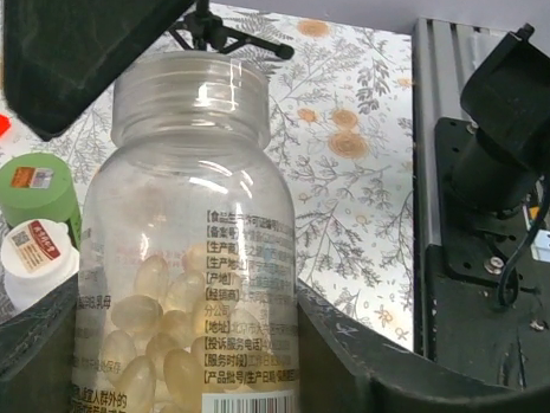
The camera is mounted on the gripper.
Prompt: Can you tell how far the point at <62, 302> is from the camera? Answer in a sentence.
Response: The point at <62, 302> sits about 10.7 centimetres away.

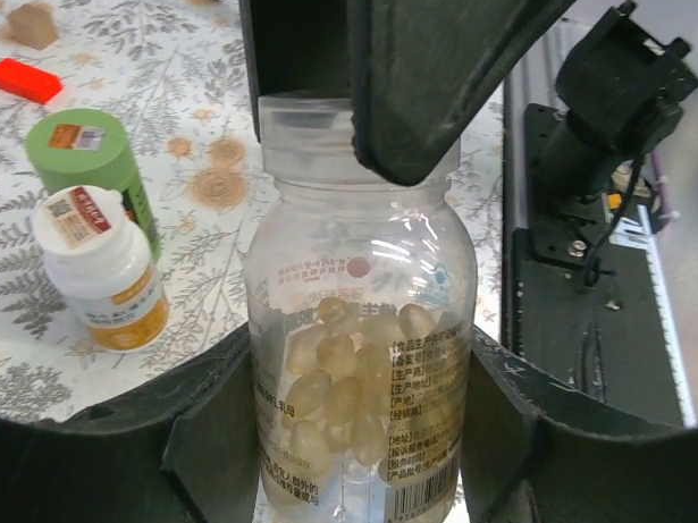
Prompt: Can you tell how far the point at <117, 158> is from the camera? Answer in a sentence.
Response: The point at <117, 158> sits about 26.2 centimetres away.

